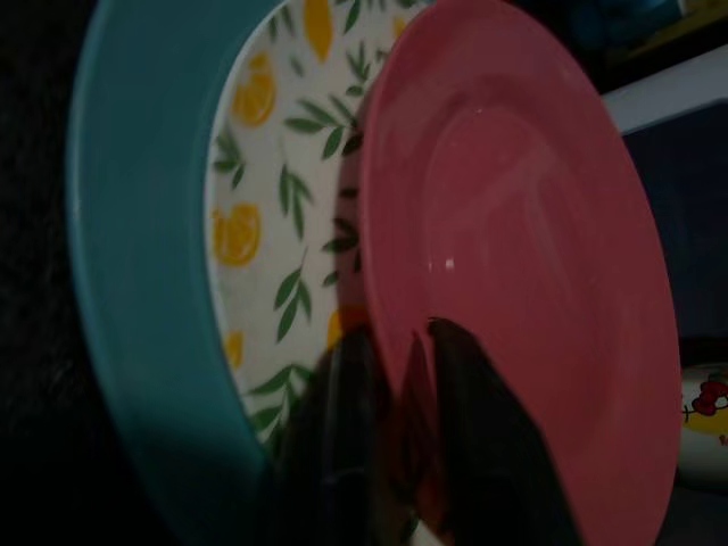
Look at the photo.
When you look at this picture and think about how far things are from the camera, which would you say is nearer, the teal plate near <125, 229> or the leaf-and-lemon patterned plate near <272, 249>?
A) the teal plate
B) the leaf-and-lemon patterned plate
A
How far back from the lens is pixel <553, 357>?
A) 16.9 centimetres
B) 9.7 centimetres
A
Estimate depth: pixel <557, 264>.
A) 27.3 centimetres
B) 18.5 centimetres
B
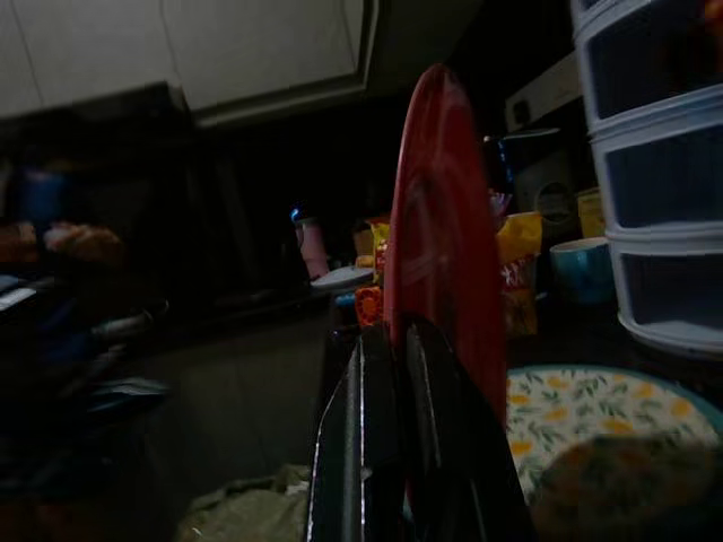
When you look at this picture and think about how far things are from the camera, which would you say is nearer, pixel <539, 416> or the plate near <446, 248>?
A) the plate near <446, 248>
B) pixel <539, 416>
A
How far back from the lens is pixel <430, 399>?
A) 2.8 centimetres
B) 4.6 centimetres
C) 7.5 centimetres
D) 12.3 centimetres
C
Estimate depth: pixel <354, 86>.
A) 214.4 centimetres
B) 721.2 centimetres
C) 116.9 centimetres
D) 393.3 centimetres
C
